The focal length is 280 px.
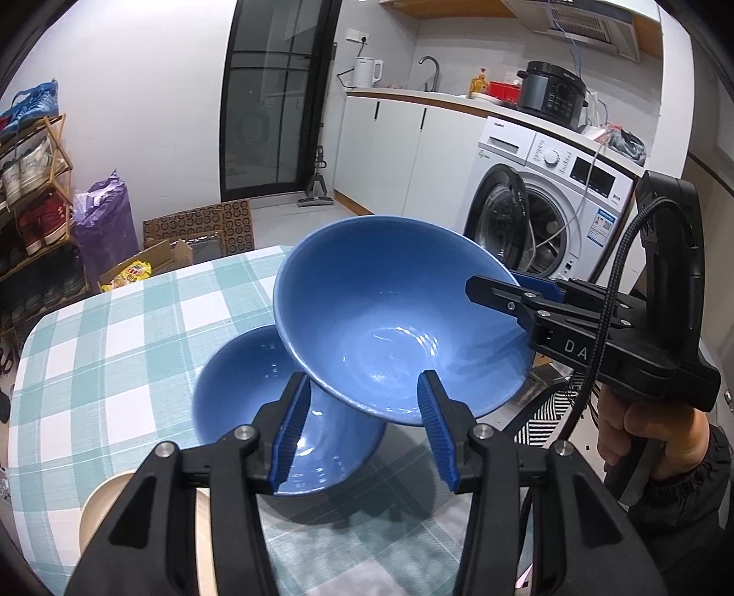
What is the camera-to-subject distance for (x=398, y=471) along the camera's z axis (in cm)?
26.3

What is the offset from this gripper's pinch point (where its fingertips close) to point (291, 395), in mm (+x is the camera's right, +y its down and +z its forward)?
(-27, -1, -32)

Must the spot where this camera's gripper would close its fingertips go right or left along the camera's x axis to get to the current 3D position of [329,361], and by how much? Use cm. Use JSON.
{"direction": "left", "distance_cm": 2.3}

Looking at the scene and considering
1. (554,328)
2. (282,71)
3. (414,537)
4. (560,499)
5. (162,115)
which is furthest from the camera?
(282,71)

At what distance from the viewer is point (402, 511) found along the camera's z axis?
227 mm

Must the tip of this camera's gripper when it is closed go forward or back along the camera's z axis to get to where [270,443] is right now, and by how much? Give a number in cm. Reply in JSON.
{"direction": "back", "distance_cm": 5.8}

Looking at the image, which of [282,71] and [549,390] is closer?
[549,390]

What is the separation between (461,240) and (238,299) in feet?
1.188

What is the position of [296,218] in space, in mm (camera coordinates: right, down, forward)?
(-447, -561, 1742)

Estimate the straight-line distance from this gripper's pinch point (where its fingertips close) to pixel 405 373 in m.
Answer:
0.081

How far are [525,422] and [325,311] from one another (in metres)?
0.926

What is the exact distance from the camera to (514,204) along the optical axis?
2.088ft

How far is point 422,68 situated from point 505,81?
0.708 m

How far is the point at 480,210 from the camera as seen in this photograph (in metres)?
0.963

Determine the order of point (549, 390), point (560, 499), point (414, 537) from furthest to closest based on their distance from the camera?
point (549, 390) → point (414, 537) → point (560, 499)

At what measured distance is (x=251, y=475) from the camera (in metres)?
0.061

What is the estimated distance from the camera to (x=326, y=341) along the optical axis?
0.625ft

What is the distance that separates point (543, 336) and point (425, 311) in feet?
0.396

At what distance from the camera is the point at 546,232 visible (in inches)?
33.94

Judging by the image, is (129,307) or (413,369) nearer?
(413,369)

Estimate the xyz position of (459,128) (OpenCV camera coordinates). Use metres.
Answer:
(0.427, -0.791, 1.035)

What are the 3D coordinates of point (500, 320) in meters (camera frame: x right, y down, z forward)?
(0.100, 0.012, 0.191)

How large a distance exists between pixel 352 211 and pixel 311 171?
42.2 centimetres

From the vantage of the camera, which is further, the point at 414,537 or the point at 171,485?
the point at 414,537

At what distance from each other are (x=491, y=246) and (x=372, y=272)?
3.086 ft

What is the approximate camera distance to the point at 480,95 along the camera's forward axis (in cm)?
104.5

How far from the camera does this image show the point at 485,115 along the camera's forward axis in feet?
2.973
